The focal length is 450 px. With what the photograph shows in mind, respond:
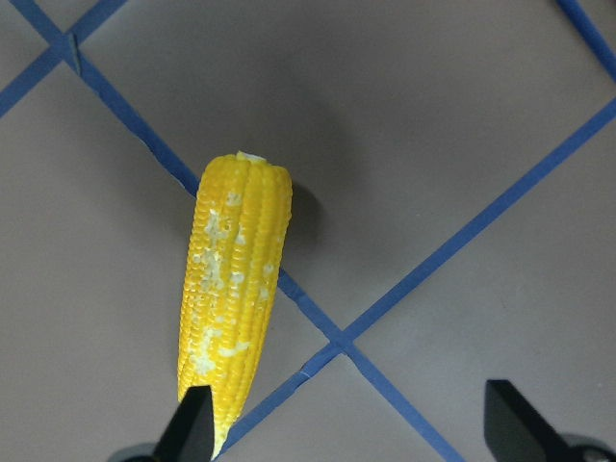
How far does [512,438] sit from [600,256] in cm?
21.7

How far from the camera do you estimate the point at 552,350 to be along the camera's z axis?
0.300 metres

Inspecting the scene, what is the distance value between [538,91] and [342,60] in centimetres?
12.1

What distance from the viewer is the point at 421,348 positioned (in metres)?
0.294

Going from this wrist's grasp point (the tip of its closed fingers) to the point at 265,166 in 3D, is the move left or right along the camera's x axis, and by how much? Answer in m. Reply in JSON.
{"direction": "left", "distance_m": 0.036}

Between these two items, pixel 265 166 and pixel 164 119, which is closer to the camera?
pixel 265 166

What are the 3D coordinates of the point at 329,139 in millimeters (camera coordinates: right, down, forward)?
(11, -56, 267)

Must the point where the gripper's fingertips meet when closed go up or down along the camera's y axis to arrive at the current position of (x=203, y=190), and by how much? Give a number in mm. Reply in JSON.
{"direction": "up", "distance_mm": 80}

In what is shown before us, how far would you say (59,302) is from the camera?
27.1 centimetres

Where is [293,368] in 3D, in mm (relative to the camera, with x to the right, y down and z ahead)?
(-11, 88, 290)

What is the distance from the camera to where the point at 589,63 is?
0.270 m

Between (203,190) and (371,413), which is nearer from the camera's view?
(203,190)

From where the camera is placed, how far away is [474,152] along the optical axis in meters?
0.274

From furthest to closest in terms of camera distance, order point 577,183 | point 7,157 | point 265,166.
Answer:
1. point 577,183
2. point 7,157
3. point 265,166

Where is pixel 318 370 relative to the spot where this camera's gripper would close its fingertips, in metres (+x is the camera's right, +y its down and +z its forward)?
(-0.008, 0.032, 0.131)

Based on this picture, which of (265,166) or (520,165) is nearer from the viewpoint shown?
(265,166)

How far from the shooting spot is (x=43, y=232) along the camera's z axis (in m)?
0.264

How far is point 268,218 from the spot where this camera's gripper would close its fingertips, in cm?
9.9

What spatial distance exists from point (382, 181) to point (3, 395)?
10.70 inches

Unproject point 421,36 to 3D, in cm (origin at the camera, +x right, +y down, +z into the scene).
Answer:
(6.5, -11.5, 26.1)

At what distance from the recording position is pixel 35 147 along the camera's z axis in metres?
0.255

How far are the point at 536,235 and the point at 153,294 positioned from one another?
0.244m

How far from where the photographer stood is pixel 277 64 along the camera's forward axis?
0.846ft

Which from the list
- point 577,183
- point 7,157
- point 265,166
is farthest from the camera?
point 577,183

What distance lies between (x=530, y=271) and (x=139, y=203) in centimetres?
25.0

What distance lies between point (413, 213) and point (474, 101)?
0.076 meters

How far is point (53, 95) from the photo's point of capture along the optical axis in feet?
0.826
